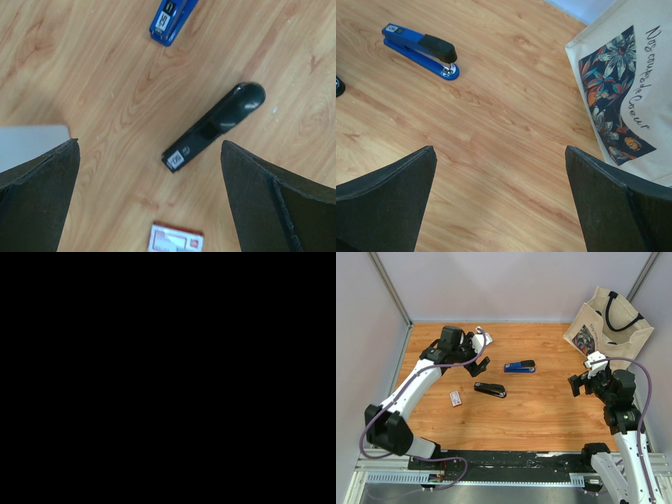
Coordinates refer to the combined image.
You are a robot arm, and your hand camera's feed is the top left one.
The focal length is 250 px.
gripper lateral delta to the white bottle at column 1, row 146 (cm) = left: 14
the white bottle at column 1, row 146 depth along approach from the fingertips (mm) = 42
